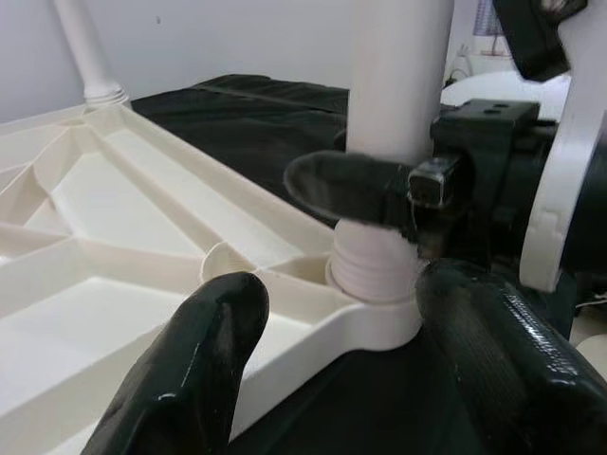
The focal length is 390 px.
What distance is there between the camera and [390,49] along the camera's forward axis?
5.52 inches

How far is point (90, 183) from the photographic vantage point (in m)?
0.347

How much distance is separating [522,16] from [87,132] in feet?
1.489

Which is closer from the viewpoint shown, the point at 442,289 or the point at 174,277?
the point at 442,289

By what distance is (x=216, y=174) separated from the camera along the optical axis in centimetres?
31.6

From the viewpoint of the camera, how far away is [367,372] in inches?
7.28

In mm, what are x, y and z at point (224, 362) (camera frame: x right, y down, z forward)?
(-17, 25, 73)

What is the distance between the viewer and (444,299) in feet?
0.274

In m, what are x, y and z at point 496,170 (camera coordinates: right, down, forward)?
(0.060, -0.020, 0.126)

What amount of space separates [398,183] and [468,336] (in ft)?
0.247

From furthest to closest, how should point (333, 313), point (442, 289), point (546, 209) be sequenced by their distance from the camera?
point (333, 313)
point (546, 209)
point (442, 289)

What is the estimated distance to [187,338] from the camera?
0.068m

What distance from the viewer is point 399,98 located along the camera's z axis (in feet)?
0.481

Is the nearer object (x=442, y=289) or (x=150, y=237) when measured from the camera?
(x=442, y=289)

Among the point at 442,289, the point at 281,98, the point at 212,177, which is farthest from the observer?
the point at 281,98

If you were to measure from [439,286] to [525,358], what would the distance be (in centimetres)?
2.7

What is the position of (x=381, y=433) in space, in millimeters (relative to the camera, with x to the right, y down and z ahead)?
(28, 85, 160)

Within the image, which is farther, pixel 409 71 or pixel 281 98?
pixel 281 98

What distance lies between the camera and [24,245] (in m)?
0.256

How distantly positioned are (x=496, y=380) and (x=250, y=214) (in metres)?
0.225

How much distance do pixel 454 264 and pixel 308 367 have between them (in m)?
0.113

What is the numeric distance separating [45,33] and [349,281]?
508mm

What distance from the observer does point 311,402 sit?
0.571 ft
